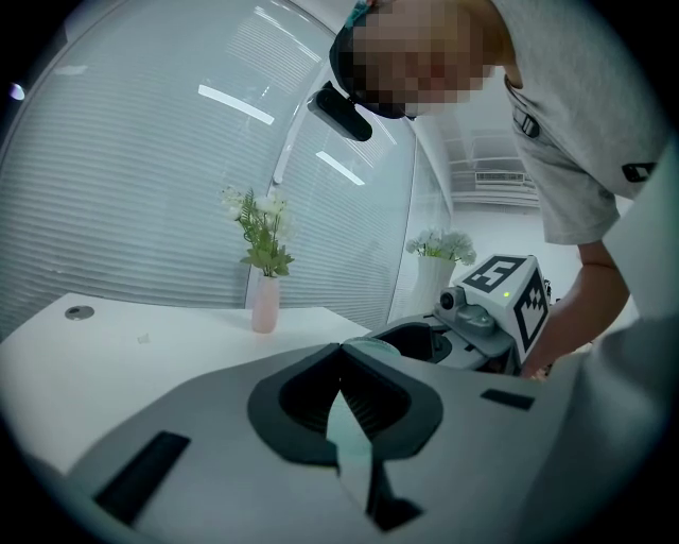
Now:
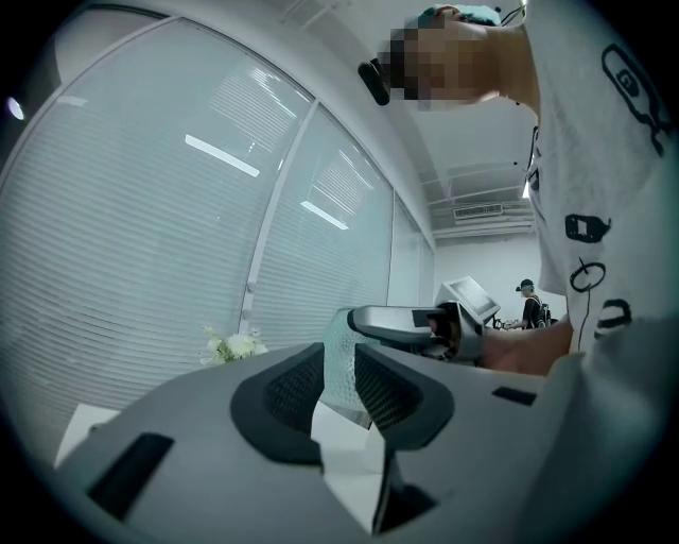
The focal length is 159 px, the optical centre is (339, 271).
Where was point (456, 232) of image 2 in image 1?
[475, 197]
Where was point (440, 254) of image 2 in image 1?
[457, 219]
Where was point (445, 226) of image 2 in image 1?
[464, 190]
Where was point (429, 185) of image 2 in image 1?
[451, 143]
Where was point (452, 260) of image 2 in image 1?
[468, 226]
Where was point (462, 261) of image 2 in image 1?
[478, 228]
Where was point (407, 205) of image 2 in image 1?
[428, 157]
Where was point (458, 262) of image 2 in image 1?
[475, 229]
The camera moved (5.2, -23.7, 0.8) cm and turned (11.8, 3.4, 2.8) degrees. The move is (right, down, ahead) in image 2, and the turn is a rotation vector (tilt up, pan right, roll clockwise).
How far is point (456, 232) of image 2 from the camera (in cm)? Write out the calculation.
In image 1: (475, 197)
Lens distortion: too large to triangulate
Estimated depth ≈ 280.1 cm
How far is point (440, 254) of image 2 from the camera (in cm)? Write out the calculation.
In image 1: (457, 219)
Lens distortion: too large to triangulate
Estimated depth ≈ 319.7 cm
